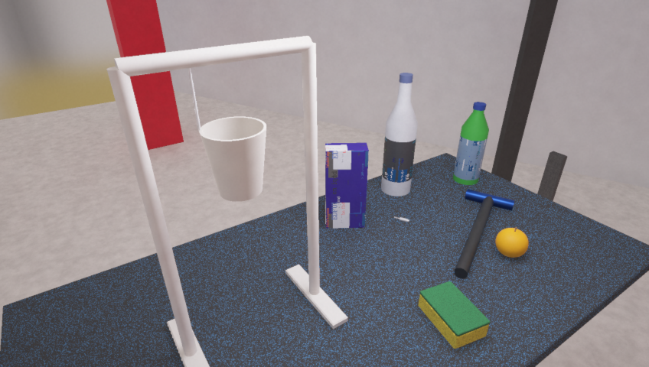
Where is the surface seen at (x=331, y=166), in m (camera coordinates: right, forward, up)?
(0.013, 0.821, 0.036)

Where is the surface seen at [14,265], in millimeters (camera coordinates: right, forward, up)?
(-1633, 2098, -434)

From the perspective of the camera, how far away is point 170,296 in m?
0.537

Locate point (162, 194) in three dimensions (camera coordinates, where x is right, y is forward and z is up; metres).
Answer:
(-1.108, 2.724, -0.076)

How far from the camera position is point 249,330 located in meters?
0.653

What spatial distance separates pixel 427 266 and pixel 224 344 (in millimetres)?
404

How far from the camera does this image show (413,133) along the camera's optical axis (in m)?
0.943

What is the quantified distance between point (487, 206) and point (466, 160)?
0.517ft

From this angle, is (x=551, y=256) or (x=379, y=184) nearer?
(x=551, y=256)

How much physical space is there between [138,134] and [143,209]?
235.3cm

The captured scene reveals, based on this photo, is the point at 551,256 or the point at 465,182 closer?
the point at 551,256

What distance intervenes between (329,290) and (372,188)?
39.0cm

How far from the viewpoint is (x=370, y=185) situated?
1068 mm

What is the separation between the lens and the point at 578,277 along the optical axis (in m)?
0.757

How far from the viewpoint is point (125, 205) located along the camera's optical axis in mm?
2608

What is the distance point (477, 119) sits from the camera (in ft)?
3.252

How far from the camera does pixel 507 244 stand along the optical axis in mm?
783

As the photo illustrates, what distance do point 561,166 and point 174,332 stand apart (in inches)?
87.25

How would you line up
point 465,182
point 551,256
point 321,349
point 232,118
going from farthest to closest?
1. point 465,182
2. point 551,256
3. point 321,349
4. point 232,118

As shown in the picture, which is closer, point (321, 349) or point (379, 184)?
point (321, 349)

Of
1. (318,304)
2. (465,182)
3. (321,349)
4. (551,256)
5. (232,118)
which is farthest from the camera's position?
(465,182)

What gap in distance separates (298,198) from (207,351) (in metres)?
2.057

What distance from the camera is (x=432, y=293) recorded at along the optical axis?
2.217 feet
